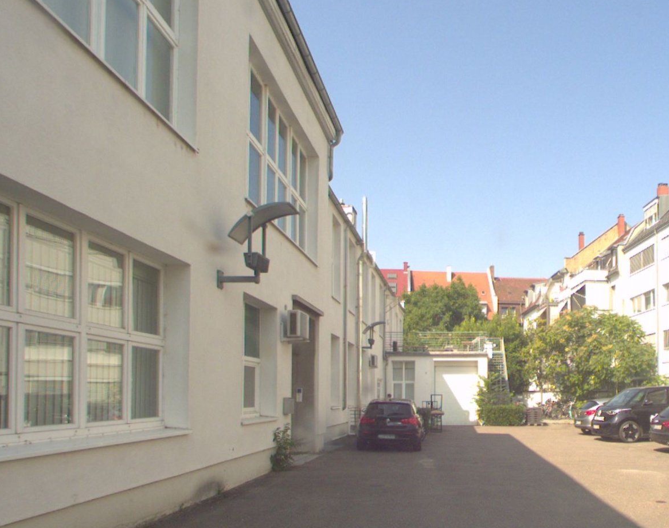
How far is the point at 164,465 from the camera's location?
6.87 m

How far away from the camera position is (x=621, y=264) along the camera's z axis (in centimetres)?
4012

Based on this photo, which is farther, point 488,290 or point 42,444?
point 488,290

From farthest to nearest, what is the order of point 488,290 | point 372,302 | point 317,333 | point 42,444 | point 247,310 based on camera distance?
1. point 488,290
2. point 372,302
3. point 317,333
4. point 247,310
5. point 42,444

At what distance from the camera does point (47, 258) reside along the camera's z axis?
648 centimetres

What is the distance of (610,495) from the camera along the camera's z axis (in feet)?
24.1

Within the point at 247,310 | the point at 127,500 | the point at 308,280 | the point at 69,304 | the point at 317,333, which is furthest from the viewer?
the point at 317,333

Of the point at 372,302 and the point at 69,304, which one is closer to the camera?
the point at 69,304

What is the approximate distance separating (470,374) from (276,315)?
2126 cm

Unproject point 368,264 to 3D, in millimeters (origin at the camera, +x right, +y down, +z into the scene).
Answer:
(1705, 19, 26424)

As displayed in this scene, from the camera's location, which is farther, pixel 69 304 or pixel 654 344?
pixel 654 344

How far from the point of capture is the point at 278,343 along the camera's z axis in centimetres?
1127

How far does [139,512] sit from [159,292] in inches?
110

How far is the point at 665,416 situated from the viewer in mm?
12923

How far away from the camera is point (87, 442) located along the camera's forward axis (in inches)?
230

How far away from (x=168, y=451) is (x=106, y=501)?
117 cm

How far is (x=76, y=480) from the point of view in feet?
17.8

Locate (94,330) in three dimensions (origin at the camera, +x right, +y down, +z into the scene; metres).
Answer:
(-2.44, 0.74, 6.52)

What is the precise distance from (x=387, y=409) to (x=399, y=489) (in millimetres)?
6316

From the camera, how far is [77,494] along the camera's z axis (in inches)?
213

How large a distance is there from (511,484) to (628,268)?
120ft

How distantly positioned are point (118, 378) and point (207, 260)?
6.99 ft

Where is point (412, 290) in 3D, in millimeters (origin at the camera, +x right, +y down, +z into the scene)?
(10744, 3472, 76286)
